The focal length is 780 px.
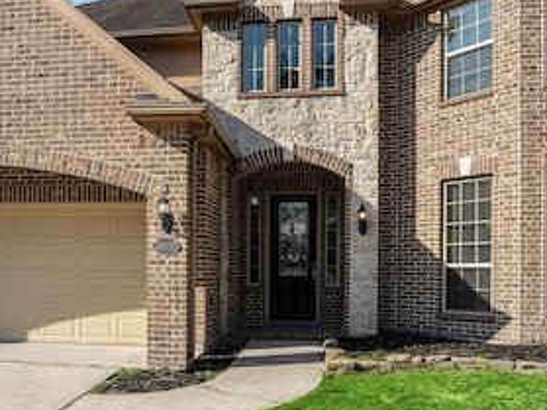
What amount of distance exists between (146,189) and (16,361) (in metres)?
3.02

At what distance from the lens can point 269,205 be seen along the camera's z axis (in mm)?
13997

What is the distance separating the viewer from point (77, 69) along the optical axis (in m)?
9.73

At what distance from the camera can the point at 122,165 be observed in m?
9.63

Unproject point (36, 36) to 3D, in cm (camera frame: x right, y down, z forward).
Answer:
(-308, -218, 982)

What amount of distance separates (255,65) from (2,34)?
4.40m

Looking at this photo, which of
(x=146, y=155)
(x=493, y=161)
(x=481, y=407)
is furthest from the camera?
(x=493, y=161)

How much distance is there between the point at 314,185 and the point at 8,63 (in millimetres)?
5841

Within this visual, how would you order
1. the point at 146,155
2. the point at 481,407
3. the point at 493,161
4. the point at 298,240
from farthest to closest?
the point at 298,240 > the point at 493,161 > the point at 146,155 > the point at 481,407

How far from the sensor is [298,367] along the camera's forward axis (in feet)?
33.7

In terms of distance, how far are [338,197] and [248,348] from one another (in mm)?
3291

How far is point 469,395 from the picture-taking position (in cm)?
849

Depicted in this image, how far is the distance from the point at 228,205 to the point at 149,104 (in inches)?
159

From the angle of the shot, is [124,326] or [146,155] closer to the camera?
[146,155]

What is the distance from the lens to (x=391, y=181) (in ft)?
42.3

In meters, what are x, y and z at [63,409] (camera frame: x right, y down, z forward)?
(-2.11, 2.03, 8.03)

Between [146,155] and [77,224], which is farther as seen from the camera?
[77,224]

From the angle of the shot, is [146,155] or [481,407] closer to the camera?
[481,407]

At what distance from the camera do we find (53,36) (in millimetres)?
9798

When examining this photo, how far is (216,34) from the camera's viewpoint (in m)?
12.9

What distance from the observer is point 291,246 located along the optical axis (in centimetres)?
1405

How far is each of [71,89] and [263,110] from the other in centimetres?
387

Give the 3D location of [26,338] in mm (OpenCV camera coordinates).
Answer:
(-3848, 2052, 12281)
